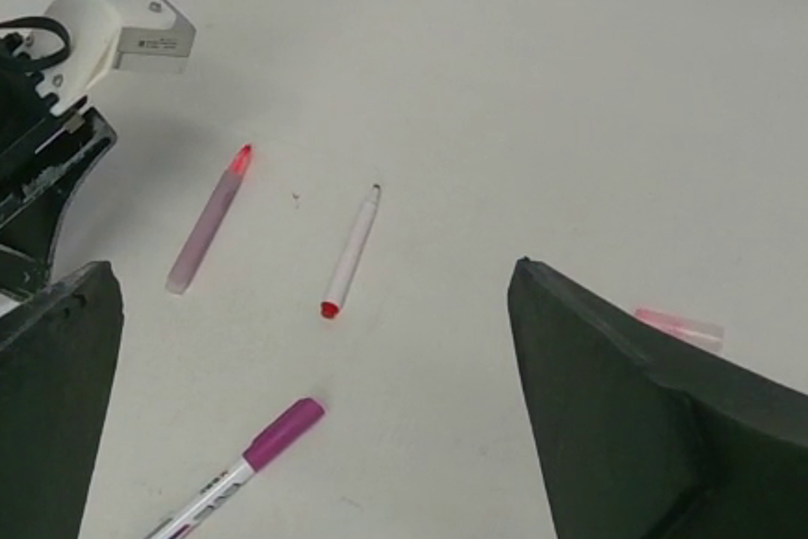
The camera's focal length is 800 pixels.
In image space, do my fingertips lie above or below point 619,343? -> above
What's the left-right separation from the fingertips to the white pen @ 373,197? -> 0.029m right
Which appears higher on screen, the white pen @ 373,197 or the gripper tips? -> the white pen @ 373,197
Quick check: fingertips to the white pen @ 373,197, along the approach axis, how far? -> about 0.201m
